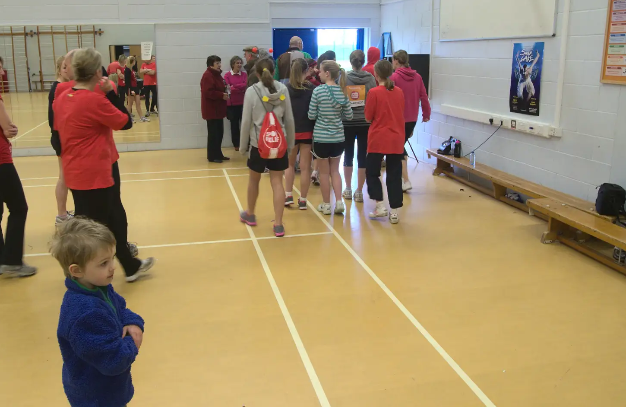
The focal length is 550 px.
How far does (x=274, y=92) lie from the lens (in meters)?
4.67

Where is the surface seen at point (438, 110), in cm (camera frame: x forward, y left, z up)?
(788, -183, 135)

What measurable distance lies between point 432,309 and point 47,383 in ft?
7.53

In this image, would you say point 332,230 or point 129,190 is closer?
point 332,230

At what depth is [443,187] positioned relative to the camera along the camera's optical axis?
688 cm

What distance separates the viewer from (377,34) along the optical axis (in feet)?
32.9

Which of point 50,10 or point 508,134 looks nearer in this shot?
point 508,134

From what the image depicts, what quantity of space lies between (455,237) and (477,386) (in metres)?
2.37

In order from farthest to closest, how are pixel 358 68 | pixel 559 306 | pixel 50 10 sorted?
pixel 50 10, pixel 358 68, pixel 559 306

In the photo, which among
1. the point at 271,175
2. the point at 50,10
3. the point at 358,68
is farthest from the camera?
the point at 50,10

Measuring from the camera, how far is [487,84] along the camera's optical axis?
260 inches

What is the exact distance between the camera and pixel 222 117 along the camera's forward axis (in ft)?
28.1

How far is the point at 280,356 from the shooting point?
3.05 meters

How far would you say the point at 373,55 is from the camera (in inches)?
262

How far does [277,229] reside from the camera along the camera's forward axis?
5.04 m

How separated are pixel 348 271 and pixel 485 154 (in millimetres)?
3363

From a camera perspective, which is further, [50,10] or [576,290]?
[50,10]

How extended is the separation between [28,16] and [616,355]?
9338 mm

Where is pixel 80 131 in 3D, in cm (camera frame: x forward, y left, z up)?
(339, 143, 44)

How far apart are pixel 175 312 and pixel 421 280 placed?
5.83 feet

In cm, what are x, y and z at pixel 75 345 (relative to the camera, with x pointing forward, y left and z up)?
(158, 68, -41)

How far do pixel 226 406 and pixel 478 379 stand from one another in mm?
1286

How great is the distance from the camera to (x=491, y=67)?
6.48 m
